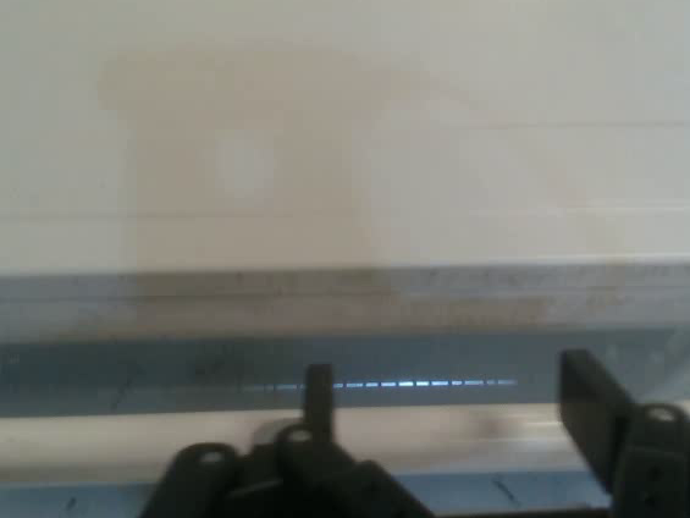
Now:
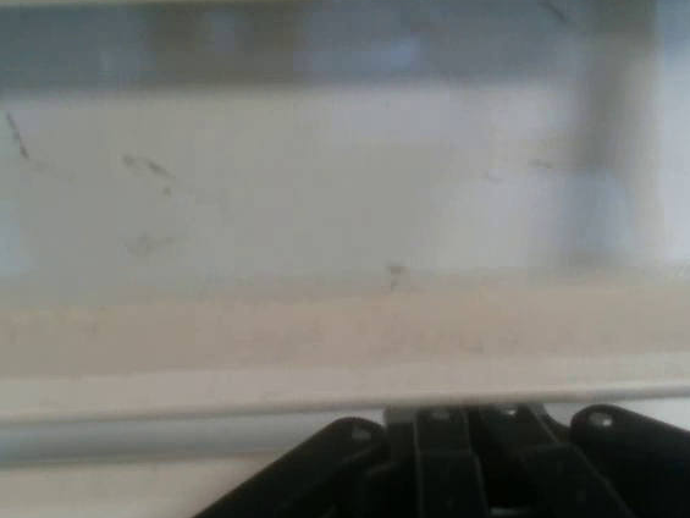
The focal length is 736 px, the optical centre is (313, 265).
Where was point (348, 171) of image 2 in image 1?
out of view
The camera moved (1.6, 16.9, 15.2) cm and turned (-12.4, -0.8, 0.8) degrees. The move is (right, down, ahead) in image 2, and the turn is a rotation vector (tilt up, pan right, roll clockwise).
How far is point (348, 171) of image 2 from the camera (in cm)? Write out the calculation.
In image 1: out of view, so can't triangulate
Depth ≈ 32.9 cm
